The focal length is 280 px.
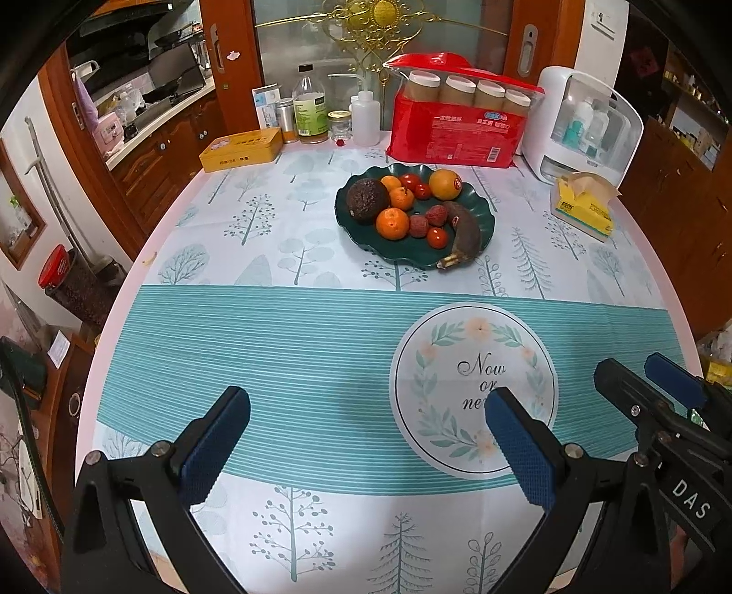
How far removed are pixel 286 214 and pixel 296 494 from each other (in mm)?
393

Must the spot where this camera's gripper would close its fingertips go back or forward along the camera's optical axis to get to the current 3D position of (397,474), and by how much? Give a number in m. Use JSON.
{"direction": "forward", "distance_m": 0.102}

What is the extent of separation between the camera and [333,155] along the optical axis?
1.748 ft

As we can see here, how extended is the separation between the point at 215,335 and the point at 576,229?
2.103ft

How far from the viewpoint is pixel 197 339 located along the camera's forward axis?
12.06 inches

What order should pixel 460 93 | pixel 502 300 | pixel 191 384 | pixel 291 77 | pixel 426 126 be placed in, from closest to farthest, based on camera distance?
pixel 191 384 → pixel 502 300 → pixel 460 93 → pixel 426 126 → pixel 291 77

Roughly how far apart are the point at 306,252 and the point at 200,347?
18.9 centimetres

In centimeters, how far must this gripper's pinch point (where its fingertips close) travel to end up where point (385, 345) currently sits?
17.6

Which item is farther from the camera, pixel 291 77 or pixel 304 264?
pixel 291 77

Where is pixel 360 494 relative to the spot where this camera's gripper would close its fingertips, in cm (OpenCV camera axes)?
(-0.3, 13.8, 9.2)

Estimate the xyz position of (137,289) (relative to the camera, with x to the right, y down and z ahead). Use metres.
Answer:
(-0.371, -0.034, 0.351)

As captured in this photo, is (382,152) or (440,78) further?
(382,152)

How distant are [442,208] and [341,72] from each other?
0.492 meters

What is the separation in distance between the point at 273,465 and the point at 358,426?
3.73 inches

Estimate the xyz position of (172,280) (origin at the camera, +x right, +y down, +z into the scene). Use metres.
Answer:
(-0.293, -0.045, 0.357)

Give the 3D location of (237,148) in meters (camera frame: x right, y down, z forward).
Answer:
(-0.276, -0.351, 0.494)

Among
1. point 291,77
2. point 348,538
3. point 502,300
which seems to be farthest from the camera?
point 291,77

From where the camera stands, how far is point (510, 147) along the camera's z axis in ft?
1.534

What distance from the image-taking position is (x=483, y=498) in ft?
0.700

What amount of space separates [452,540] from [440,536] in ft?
0.044

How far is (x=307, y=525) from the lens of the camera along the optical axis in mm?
204

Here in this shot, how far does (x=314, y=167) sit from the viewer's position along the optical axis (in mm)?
505

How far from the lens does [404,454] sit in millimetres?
243

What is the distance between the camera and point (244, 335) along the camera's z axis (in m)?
0.311

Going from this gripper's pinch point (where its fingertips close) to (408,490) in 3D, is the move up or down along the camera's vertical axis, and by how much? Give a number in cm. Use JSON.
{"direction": "down", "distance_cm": 13.5}

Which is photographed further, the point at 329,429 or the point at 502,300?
the point at 502,300

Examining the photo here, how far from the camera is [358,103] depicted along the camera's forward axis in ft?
1.558
